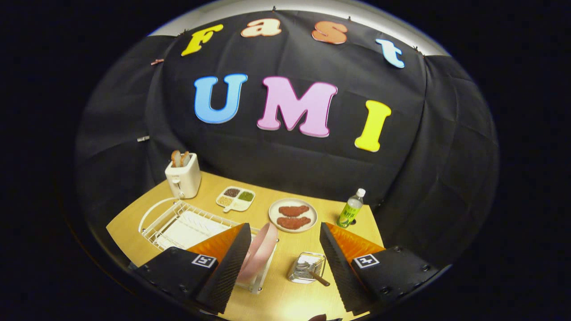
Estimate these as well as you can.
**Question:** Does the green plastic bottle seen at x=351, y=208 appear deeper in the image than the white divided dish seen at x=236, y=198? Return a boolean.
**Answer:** False

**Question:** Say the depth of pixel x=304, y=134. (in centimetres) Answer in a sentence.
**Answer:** It's 69 centimeters away.

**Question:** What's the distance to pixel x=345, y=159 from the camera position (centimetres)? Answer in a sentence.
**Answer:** It's about 71 centimeters away.

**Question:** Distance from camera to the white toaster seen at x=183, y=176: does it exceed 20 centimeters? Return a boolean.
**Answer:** True

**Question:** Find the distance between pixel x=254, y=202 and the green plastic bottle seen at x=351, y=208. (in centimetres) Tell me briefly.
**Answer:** Straight line: 39 centimeters.

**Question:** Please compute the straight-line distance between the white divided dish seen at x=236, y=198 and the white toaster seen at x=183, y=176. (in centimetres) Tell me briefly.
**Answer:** Just about 25 centimeters.

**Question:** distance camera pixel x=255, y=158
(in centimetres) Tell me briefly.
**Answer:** Maybe 76 centimeters.

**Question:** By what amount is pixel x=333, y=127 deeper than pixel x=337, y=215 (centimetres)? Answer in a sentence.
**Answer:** Pixel x=333, y=127 is 10 centimeters farther back.

